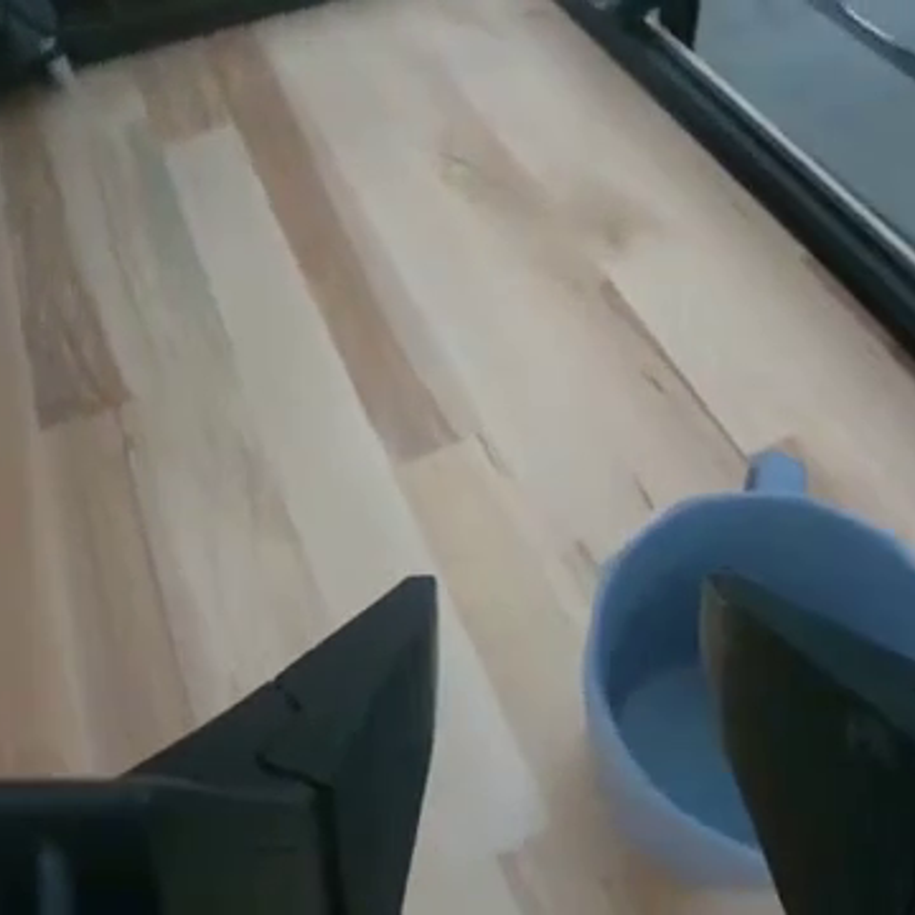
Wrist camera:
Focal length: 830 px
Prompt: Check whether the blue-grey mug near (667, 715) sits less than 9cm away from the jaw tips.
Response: Nope.

